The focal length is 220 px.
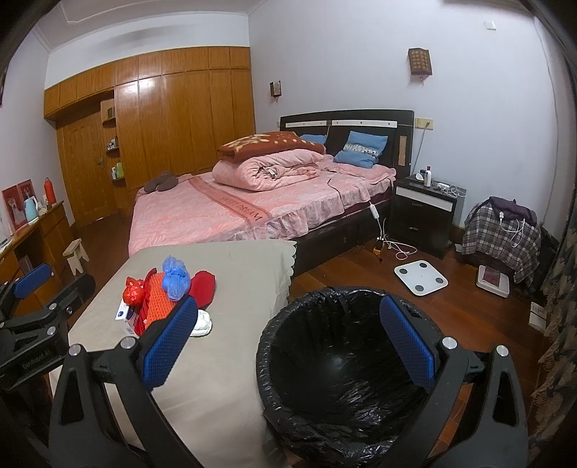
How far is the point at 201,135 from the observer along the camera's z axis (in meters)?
3.020

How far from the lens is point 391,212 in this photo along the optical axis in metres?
1.559

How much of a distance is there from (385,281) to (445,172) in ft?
3.399

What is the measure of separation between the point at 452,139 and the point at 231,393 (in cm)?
192.3

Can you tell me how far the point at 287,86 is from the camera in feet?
8.189

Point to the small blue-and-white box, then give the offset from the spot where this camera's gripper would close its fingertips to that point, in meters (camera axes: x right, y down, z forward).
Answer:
(124, 313), offset (-0.350, 0.128, 0.223)

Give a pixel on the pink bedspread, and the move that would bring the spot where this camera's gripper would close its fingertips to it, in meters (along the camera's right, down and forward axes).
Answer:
(249, 211), offset (-0.206, -0.165, 0.993)

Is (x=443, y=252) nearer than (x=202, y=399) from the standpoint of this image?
No

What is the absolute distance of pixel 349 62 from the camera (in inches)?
64.87

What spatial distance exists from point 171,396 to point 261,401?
0.507 feet

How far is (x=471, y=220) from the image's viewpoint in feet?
3.653

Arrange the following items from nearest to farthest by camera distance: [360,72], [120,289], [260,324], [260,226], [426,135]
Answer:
[260,324] < [120,289] < [260,226] < [426,135] < [360,72]

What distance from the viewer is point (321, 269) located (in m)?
1.368

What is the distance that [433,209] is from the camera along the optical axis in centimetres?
124.9

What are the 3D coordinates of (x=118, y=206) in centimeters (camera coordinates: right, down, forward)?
(-274.2, -47.2, 275.9)

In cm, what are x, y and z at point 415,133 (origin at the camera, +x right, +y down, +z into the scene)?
(104.7, -85.8, 147.5)

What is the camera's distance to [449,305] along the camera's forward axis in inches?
36.64

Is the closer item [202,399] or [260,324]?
[202,399]

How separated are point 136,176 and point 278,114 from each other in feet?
7.570
